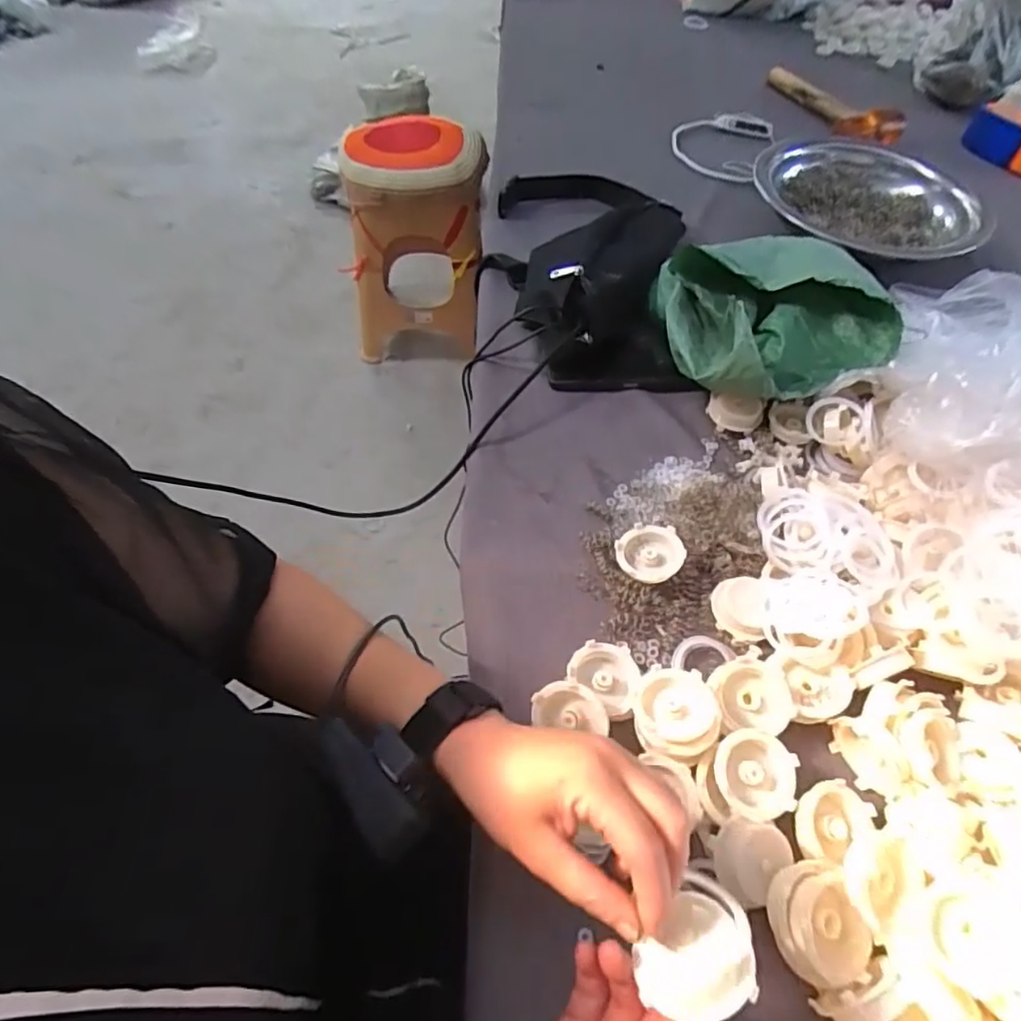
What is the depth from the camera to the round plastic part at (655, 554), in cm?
50.8
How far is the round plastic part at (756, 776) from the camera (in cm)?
39.4
